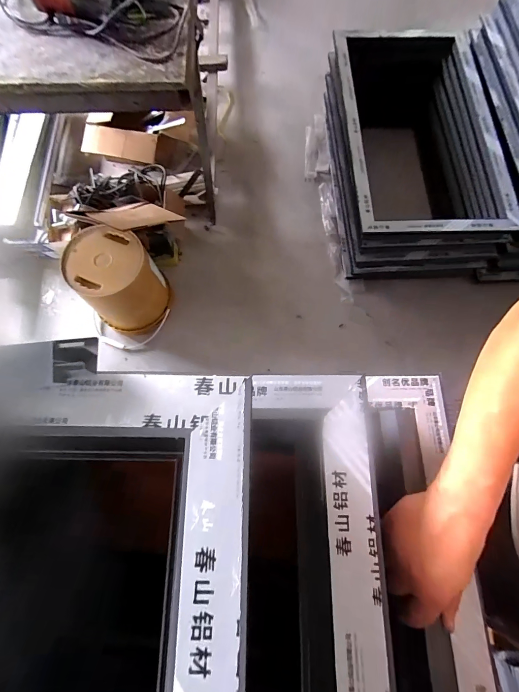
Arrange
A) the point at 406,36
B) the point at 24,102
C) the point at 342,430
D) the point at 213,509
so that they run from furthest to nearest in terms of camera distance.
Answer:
the point at 406,36 → the point at 24,102 → the point at 342,430 → the point at 213,509

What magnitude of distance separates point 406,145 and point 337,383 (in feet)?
6.19

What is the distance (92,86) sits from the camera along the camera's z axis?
0.68 meters

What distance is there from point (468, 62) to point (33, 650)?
218.3 cm

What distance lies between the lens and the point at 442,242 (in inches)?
44.21

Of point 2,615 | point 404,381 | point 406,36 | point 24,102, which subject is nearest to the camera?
point 404,381

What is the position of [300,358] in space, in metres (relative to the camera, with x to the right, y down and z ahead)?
(0.176, 0.050, 1.361)

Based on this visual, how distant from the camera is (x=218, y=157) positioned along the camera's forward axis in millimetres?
1572

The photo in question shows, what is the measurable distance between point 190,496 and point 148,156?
165.9 centimetres

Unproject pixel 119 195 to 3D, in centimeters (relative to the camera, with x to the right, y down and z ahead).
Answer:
(-56.3, -61.0, 127.5)

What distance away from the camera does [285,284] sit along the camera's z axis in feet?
4.64

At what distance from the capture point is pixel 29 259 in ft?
4.44

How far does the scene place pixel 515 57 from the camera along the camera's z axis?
1.15 m

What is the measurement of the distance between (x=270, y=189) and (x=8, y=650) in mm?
1781

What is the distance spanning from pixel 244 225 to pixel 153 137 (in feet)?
1.80

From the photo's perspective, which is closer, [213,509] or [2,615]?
[213,509]

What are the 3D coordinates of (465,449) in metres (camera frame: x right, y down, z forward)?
(0.211, 0.105, 0.330)

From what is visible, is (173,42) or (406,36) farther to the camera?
(406,36)

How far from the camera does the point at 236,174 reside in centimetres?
163.3

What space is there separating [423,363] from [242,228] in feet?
3.29

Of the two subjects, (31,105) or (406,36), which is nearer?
(31,105)

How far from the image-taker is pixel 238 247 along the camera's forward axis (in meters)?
1.46

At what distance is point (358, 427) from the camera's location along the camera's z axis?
1.071 ft
